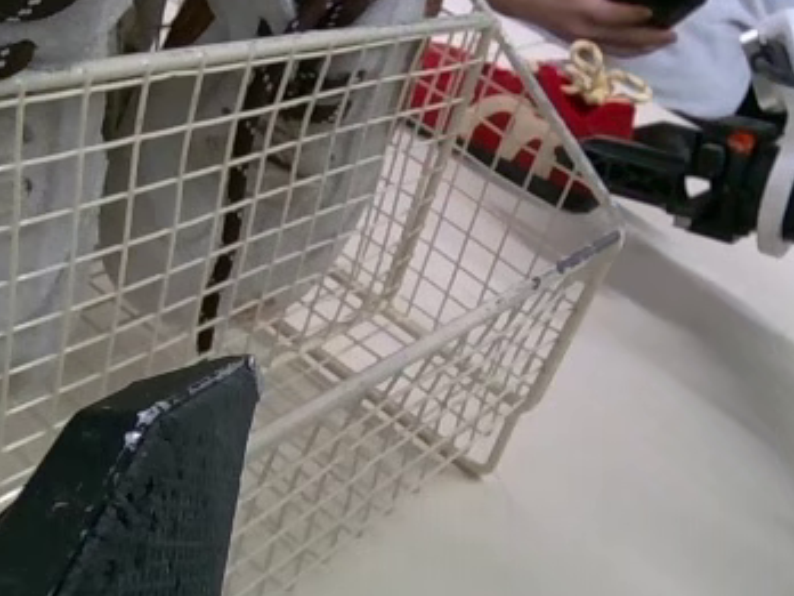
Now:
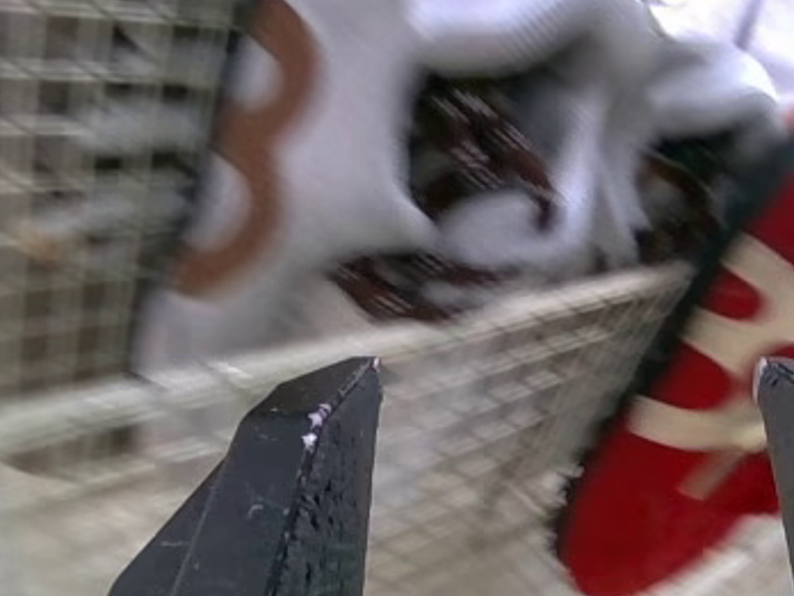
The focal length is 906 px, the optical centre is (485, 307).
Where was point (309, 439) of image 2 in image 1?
on the gripper
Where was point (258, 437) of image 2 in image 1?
on the gripper
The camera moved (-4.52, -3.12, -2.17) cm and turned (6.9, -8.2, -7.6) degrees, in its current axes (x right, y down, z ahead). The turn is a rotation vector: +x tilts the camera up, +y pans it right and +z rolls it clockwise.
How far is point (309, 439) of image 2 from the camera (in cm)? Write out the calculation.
Same point in image 1: it moves with the camera, so can't triangulate
Depth by eye ≈ 7.5 cm
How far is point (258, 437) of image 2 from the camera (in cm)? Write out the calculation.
Same point in image 1: it moves with the camera, so can't triangulate
Depth by eye ≈ 7.6 cm
